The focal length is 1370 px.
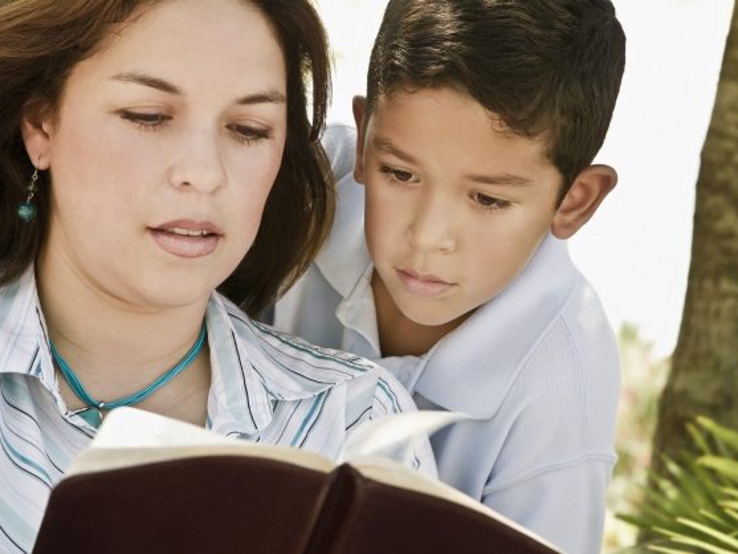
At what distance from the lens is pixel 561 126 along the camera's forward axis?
8.47ft

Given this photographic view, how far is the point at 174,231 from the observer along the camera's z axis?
7.10 ft

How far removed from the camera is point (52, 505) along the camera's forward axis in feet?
4.73

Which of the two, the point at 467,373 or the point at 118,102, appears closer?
the point at 118,102

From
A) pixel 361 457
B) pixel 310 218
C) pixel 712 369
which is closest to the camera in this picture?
pixel 361 457

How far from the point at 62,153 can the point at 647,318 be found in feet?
13.0

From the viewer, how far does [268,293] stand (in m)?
2.78

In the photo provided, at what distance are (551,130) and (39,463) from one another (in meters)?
1.11

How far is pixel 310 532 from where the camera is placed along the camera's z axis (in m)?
1.47

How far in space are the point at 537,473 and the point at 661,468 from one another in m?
1.00

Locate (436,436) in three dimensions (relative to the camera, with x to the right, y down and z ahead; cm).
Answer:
(14, 33, 281)

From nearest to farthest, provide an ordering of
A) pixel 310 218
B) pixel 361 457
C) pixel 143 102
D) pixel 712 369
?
1. pixel 361 457
2. pixel 143 102
3. pixel 310 218
4. pixel 712 369

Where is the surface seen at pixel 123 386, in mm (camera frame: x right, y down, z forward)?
(-421, 188, 2361)

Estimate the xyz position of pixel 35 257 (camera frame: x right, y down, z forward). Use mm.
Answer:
(-573, -33, 2362)

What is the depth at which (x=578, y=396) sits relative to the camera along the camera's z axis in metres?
2.74

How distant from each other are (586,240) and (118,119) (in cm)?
421

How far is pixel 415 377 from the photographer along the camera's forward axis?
277 cm

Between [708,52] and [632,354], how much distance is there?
215cm

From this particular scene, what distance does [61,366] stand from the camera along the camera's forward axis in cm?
230

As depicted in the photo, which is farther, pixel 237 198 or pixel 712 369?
pixel 712 369

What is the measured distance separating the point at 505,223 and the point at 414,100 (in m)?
0.29

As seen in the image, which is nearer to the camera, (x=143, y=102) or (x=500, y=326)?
(x=143, y=102)

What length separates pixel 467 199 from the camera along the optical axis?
2540 millimetres
